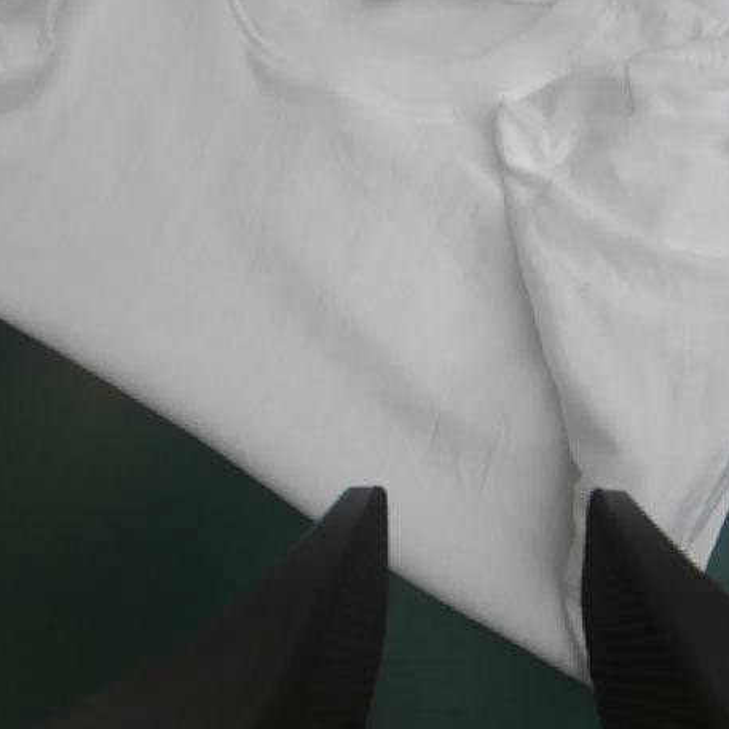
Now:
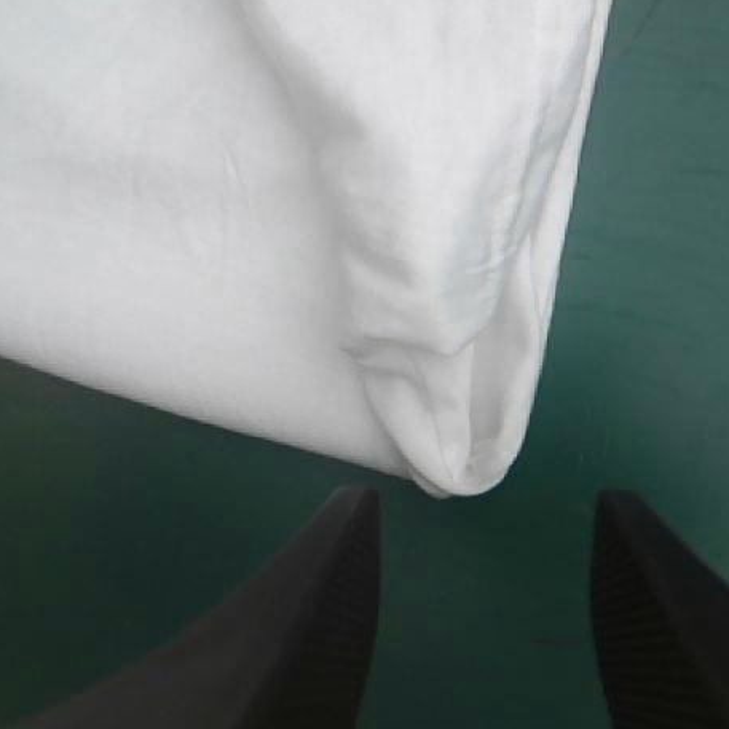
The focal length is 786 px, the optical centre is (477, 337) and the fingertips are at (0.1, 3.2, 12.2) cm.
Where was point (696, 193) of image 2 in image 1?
out of view
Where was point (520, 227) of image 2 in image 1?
[699, 525]
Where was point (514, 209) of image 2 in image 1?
[700, 515]
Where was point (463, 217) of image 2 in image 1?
[670, 517]
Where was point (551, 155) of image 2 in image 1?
[726, 481]
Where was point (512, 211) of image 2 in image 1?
[699, 516]
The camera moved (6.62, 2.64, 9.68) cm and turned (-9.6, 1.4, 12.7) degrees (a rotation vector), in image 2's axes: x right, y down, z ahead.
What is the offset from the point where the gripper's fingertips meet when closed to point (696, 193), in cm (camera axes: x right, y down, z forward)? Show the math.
Match in image 1: out of view, so can't triangulate
Depth: about 19.4 cm
Right of the camera = (x - centre x) * depth / focal length = (696 - 477) * 19.4 / 786 = 5.4 cm
Down from the camera = (y - centre y) * depth / focal length = (193 - 337) * 19.4 / 786 = -3.6 cm
Offset = (right, down, depth) - fingertips = (5.4, -3.6, 19.4) - (0.1, 3.2, 12.2) = (5.3, -6.8, 7.2) cm
Between the fingers? no
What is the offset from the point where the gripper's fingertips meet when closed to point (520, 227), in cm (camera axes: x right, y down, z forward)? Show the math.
Match in image 1: (699, 525)
Lens distortion: small
Corrected for the turn = (699, 525) rotated by (9.6, -1.4, -12.7) degrees = (695, 341)
Disparity in x = 695 - 520 = 175 px
Pixels from centre = 695 - 477 = 218 px
Depth = (focal length * move right - pixels from centre * move ahead) / disparity = (786 * 6.62 - 218 * 9.68) / 175 = (5203.32 - 2110.24) / 175 = 3093.08 / 175 = 17.7 cm
Right of the camera = (x - centre x) * depth / focal length = (520 - 477) * 17.7 / 786 = 1.0 cm
Down from the camera = (y - centre y) * depth / focal length = (227 - 337) * 17.7 / 786 = -2.5 cm
Offset = (right, down, depth) - fingertips = (1.0, -2.5, 17.7) - (0.1, 3.2, 12.2) = (0.9, -5.7, 5.5) cm
Between the fingers? no
